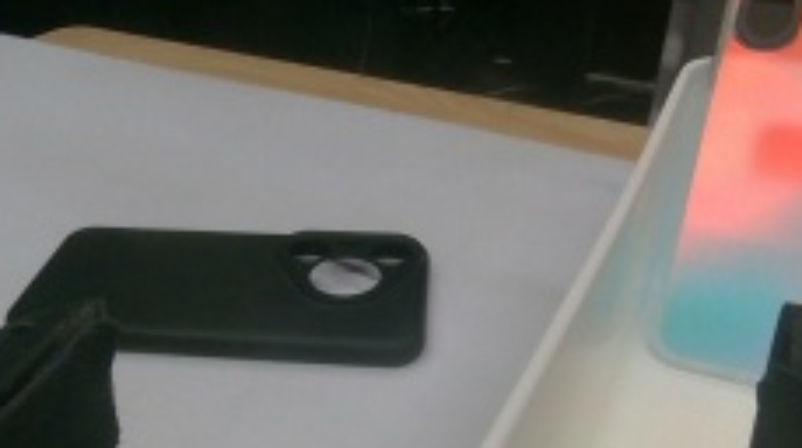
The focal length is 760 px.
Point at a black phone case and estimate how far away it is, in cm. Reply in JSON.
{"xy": [211, 292], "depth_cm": 30.6}
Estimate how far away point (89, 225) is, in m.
0.370
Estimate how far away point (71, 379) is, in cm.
8.3
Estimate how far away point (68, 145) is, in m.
0.446
